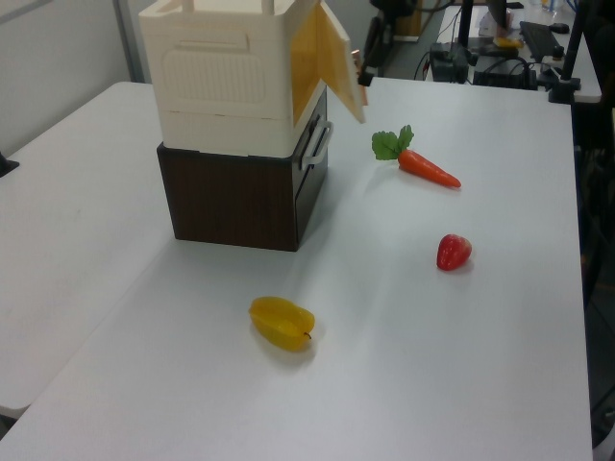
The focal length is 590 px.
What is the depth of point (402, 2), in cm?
91.9
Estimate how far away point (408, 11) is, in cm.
93.3
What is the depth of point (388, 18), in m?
0.93
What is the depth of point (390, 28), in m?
0.94
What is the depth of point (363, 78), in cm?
100.6
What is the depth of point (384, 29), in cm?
94.0
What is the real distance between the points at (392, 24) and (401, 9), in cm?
2.6
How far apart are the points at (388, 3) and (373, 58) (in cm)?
8.9
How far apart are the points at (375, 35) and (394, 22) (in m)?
0.04
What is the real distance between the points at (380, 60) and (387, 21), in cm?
6.4
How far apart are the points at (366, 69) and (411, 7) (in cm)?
12.3
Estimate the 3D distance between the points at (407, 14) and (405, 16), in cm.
0.4
